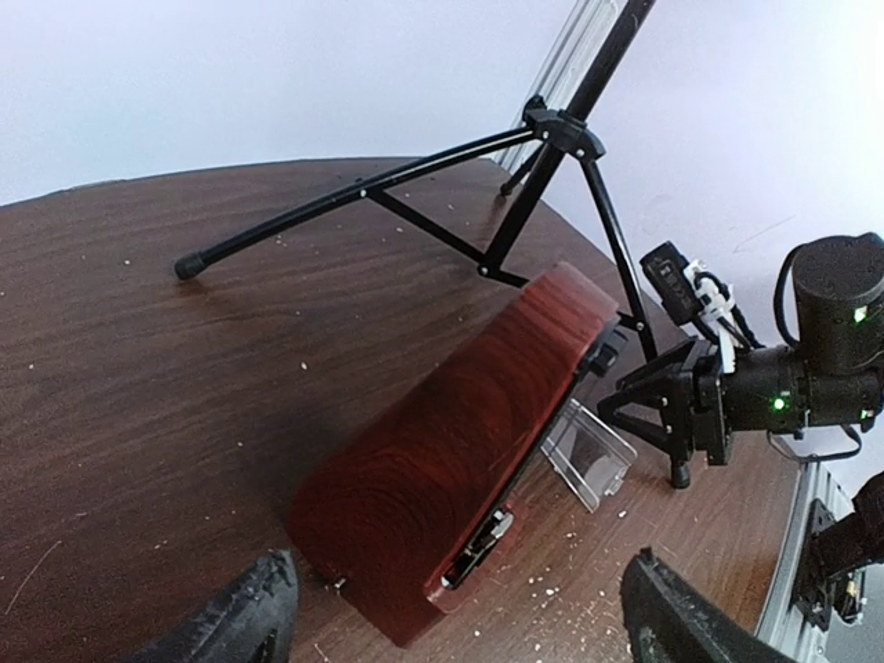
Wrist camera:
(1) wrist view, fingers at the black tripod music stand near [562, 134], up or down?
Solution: Up.
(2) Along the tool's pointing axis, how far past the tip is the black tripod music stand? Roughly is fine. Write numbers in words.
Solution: Thirty-one centimetres.
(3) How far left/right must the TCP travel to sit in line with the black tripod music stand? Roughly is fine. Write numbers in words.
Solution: Eight centimetres to the right.
